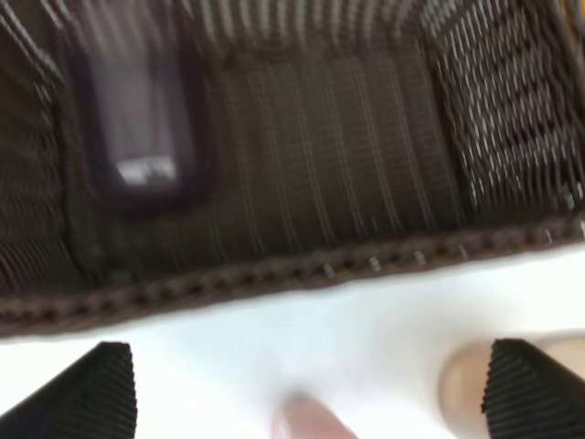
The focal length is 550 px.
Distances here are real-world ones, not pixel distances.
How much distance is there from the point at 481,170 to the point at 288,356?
154 millimetres

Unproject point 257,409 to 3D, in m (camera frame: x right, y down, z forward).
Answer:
(-0.019, 0.103, 0.301)

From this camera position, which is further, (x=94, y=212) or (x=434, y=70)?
(x=434, y=70)

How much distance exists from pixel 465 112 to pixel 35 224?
0.808 ft

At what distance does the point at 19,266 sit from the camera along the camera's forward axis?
0.833 feet

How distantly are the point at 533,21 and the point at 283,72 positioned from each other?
140 mm

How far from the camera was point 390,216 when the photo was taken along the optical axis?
328mm

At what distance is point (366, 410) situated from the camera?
1.014ft

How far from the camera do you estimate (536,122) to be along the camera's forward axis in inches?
11.40

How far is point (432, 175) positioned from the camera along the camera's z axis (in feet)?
1.11

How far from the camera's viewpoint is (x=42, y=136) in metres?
0.30

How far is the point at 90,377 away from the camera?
9.5 centimetres

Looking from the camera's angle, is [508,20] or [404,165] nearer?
[508,20]

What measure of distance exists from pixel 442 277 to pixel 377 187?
2.60 inches

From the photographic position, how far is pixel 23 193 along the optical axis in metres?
0.28

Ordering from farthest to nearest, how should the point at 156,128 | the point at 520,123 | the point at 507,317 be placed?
the point at 507,317
the point at 520,123
the point at 156,128

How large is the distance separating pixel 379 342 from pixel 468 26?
0.19 m

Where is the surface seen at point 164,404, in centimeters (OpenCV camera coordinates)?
(-6.7, 9.8, 29.5)

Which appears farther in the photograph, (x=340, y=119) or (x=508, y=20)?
(x=340, y=119)

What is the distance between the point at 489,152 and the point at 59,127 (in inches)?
9.59

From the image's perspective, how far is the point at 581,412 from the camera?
0.268 ft

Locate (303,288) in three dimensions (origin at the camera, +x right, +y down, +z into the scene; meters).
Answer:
(0.004, 0.029, 0.226)

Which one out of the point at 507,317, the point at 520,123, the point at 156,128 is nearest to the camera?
the point at 156,128
